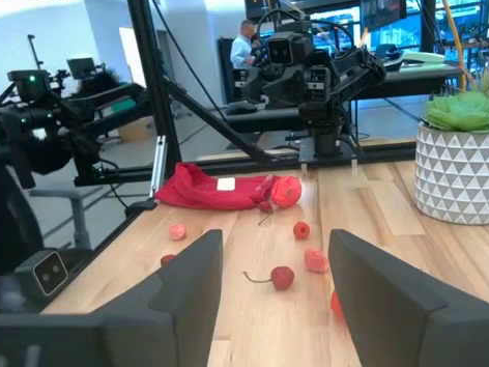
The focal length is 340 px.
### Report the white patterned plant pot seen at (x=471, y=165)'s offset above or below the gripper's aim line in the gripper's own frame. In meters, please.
0.071m down

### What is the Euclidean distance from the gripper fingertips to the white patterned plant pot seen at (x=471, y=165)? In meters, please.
roughly 0.408m

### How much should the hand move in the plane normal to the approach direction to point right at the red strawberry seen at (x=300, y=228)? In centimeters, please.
6.2cm to the right, 17.1cm down

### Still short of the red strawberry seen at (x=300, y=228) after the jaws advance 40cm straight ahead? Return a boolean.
false

